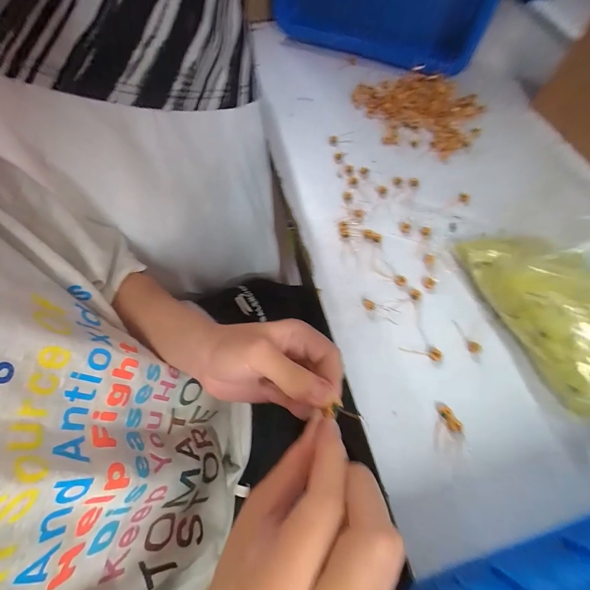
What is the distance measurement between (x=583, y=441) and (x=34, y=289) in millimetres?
450

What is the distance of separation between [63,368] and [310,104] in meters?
0.485

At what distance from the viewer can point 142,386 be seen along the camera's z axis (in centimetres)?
25.2

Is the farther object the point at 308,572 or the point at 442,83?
the point at 442,83

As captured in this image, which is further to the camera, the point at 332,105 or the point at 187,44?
the point at 332,105

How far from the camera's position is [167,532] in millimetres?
271

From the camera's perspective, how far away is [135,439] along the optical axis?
0.239 meters

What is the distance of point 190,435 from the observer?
31.3cm

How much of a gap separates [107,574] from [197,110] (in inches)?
16.26

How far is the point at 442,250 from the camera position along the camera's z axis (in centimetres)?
35.2

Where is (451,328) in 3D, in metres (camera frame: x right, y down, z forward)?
(0.162, 0.035, 0.311)

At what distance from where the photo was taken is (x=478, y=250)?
32.8 centimetres

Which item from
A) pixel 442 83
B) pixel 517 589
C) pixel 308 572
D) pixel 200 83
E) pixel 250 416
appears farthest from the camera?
pixel 442 83

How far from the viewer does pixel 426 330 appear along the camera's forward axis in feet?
1.027

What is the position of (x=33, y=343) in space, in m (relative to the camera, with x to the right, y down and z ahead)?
(-0.154, 0.028, 0.176)

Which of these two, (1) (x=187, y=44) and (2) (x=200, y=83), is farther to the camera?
(2) (x=200, y=83)

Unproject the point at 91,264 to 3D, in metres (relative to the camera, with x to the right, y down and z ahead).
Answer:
(-0.184, -0.028, 0.271)

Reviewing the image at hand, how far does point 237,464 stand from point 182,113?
413 mm

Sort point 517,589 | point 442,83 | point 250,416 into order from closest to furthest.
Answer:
1. point 517,589
2. point 250,416
3. point 442,83

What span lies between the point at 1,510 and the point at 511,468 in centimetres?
35.5

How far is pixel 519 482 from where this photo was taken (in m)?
0.256

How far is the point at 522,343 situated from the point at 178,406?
0.344 metres

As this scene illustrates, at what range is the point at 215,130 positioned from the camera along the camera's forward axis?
0.344 m
